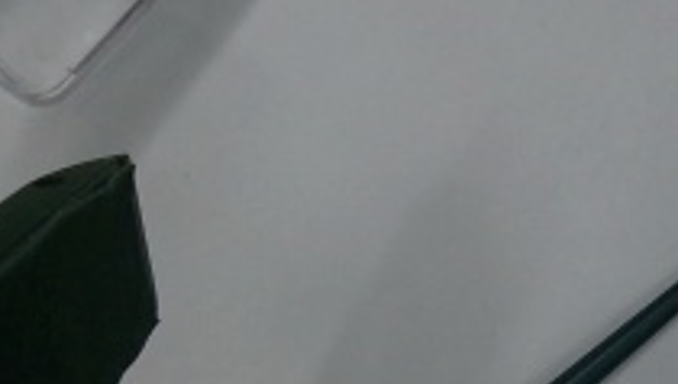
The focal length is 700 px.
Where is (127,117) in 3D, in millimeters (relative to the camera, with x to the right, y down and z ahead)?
(-55, -19, 192)

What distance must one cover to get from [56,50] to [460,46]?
10.9 centimetres

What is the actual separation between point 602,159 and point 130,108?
124mm

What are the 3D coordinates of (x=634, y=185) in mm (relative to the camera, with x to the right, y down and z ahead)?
(75, -2, 173)

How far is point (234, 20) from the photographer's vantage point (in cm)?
20.3

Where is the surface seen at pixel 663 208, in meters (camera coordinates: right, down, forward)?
(0.082, 0.004, 0.170)

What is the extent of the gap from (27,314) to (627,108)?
157 millimetres

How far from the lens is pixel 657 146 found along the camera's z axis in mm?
177

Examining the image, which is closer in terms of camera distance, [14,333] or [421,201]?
[14,333]

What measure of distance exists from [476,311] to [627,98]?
0.238 feet

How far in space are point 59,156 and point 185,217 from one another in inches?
1.49

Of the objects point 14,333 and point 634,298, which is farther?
point 634,298

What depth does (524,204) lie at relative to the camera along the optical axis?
17.3 centimetres

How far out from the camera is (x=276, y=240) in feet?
0.572

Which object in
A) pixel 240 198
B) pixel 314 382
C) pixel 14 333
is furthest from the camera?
pixel 240 198

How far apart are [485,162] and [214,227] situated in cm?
7.0

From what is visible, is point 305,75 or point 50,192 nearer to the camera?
point 50,192

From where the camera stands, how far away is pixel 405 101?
0.188 metres

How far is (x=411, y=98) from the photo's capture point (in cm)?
18.8

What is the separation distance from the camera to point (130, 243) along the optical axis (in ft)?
0.310

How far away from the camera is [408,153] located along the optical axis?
181 millimetres

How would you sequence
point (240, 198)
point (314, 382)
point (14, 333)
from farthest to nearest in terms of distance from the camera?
point (240, 198) > point (314, 382) > point (14, 333)

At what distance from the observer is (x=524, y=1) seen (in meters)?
0.198
